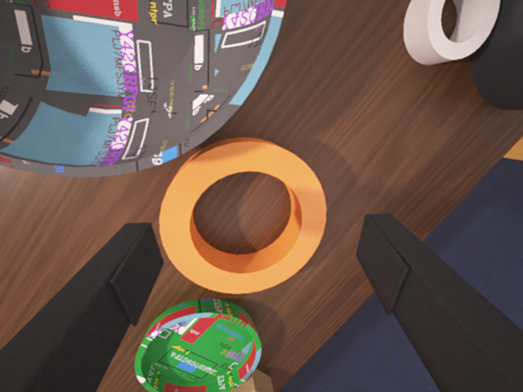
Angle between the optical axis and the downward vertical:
23°
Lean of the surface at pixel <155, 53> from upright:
90°
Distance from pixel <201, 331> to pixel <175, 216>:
12.2cm
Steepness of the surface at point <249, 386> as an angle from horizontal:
89°
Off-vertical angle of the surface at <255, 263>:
0°
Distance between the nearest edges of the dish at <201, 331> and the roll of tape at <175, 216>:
2.5cm
